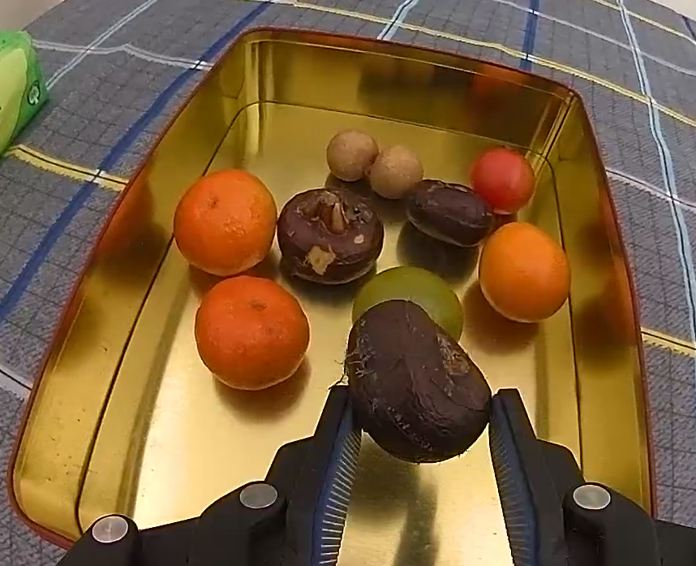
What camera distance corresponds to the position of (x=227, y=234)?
178 mm

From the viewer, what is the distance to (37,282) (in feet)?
0.636

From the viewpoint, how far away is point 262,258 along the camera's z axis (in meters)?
0.192

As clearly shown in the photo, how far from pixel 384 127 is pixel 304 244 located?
0.343 feet

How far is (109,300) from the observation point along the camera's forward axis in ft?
0.523

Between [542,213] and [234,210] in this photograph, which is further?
[542,213]

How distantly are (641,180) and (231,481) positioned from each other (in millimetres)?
270

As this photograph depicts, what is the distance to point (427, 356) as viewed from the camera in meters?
0.106

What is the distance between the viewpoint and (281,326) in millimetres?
158

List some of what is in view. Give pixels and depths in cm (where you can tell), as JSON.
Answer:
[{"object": "gold tin tray", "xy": [141, 428], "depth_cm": 16.3}, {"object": "red tomato", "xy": [503, 179], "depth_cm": 21.2}, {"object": "green fruit", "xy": [411, 291]}]

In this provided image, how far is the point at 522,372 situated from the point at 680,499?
8.7 centimetres

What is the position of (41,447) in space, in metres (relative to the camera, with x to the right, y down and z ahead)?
(-0.090, 0.047, 0.120)

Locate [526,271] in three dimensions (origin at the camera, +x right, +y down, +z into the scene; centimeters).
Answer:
(6.5, -0.4, 17.5)

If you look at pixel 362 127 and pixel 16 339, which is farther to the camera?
pixel 362 127

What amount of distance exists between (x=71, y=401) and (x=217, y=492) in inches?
2.21

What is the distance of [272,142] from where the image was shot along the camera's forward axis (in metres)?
0.248

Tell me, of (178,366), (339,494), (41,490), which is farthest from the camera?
(178,366)

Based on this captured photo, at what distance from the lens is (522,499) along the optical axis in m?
0.075
